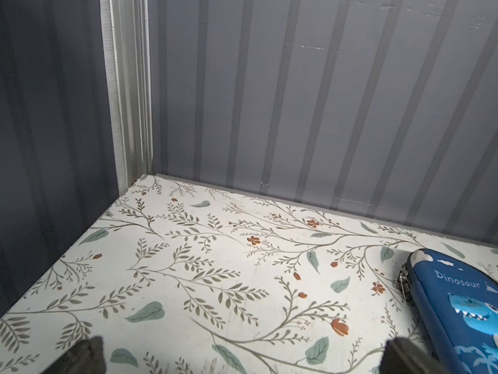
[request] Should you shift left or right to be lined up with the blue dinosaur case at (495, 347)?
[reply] right
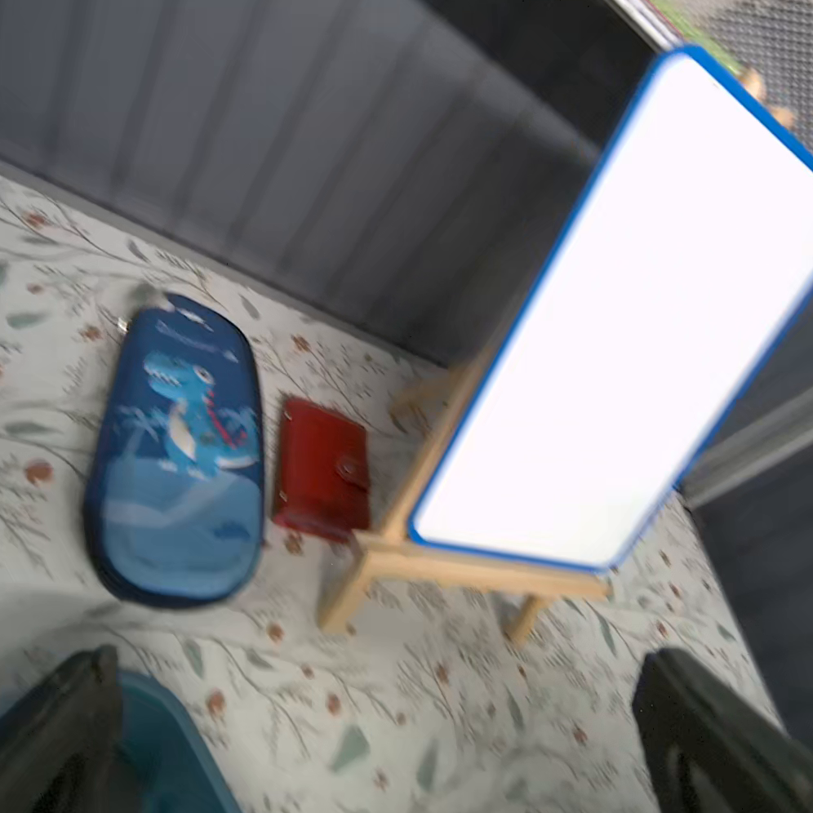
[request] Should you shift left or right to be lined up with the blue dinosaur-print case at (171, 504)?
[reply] left
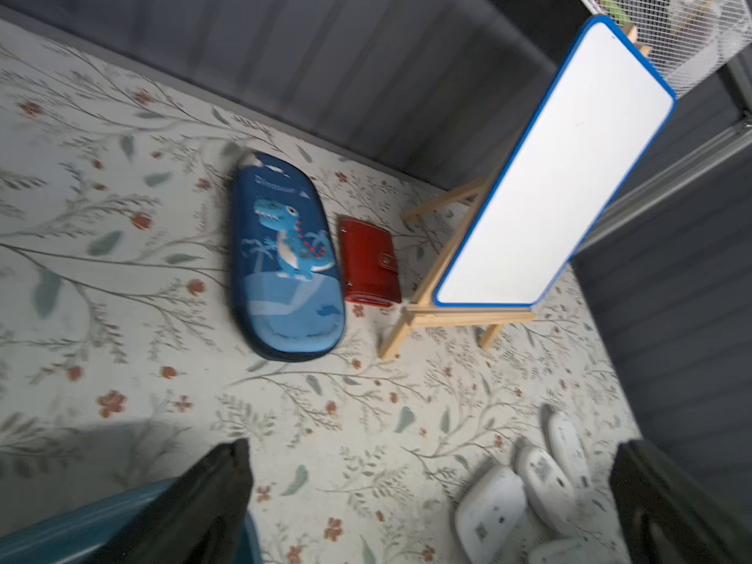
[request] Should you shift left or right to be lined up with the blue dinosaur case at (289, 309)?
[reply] left
